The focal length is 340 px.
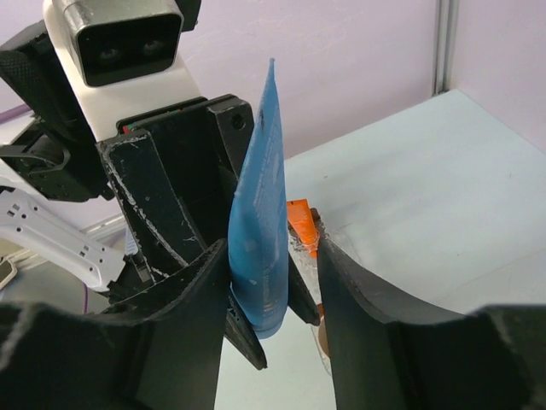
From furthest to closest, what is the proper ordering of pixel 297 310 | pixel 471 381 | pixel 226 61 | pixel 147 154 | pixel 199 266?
pixel 226 61 > pixel 297 310 > pixel 147 154 > pixel 199 266 > pixel 471 381

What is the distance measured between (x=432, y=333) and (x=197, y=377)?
0.063m

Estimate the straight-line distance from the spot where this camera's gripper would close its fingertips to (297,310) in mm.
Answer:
44

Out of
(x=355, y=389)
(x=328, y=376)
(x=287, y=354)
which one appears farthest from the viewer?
(x=287, y=354)

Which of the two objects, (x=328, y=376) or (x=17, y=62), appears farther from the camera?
(x=328, y=376)

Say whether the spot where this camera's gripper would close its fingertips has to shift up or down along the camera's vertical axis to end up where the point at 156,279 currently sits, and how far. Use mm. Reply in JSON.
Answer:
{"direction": "down", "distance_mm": 24}

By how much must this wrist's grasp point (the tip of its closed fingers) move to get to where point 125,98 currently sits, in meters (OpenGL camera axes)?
(-0.072, 0.069, -0.011)

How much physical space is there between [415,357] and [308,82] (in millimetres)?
748

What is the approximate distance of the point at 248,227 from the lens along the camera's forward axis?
0.099 meters

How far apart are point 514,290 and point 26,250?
1.099m

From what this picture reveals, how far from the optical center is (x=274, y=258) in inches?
4.58

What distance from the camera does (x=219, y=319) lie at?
0.111 metres

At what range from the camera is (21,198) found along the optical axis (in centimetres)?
44.3

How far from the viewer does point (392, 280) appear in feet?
1.801

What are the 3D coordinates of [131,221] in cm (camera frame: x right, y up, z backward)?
(-7.2, -0.7, -16.5)

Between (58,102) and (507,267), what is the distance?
595 millimetres

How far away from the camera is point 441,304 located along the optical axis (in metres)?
0.503

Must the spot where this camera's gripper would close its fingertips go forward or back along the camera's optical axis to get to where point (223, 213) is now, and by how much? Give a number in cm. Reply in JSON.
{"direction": "forward", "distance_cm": 5.6}

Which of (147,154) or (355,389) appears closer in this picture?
(355,389)

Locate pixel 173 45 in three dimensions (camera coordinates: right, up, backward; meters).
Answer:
(-0.048, 0.075, -0.155)

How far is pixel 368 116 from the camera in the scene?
83.7cm

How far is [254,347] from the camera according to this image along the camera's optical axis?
0.152 m

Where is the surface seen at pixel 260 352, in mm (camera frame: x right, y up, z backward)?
(-8, -67, -154)

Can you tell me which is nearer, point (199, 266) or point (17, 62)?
point (199, 266)

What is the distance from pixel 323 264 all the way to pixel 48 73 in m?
0.183

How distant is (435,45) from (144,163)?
796 millimetres

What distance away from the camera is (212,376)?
10.0 centimetres
